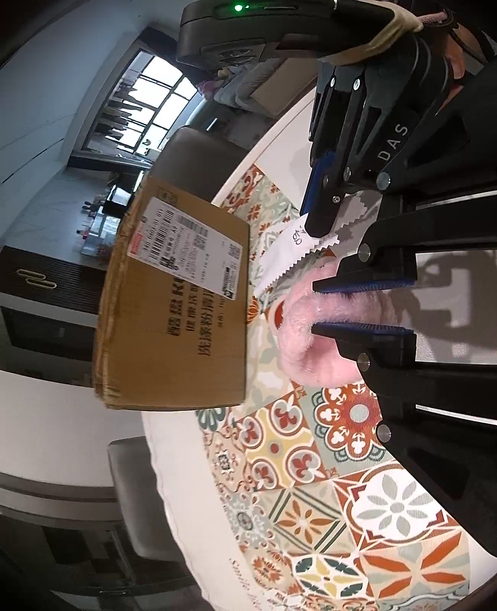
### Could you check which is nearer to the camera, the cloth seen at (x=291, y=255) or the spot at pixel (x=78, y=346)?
Should be the cloth seen at (x=291, y=255).

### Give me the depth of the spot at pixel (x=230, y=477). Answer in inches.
Looks like 9 inches.

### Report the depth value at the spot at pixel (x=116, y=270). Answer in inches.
The camera is 11 inches from the spot at pixel (x=116, y=270).

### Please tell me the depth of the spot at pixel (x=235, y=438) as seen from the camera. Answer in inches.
Maybe 10 inches.

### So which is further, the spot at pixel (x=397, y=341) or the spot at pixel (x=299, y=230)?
The spot at pixel (x=299, y=230) is farther.

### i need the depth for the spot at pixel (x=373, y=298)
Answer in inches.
5 inches, roughly.

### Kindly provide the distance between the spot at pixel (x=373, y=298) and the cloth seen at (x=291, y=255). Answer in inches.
Roughly 3 inches.

